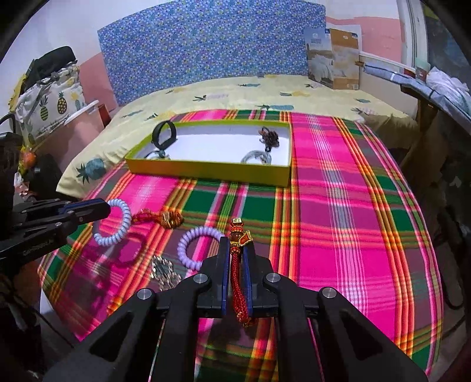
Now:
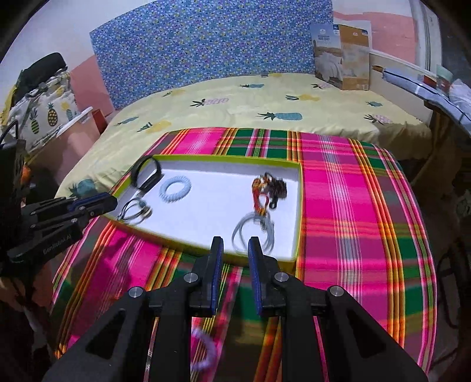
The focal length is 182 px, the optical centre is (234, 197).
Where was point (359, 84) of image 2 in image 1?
[349, 84]
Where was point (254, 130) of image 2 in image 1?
[252, 110]
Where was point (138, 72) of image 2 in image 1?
[143, 71]
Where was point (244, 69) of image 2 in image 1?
[242, 70]
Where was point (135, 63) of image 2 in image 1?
[140, 62]
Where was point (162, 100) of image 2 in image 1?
[166, 96]
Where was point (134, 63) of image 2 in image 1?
[139, 61]
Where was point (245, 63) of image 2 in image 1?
[243, 64]
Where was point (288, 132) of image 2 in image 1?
[280, 112]
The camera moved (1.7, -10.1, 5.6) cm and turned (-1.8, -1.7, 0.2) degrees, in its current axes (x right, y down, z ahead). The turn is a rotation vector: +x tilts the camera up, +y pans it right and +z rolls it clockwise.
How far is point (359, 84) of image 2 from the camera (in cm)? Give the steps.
Match in image 1: (349, 84)
Lens distortion: too large to triangulate
Depth by eye ≈ 90.4 cm
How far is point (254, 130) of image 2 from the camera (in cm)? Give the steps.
Match in image 1: (252, 110)
Lens distortion: too large to triangulate
Depth by eye ≈ 39.3 cm
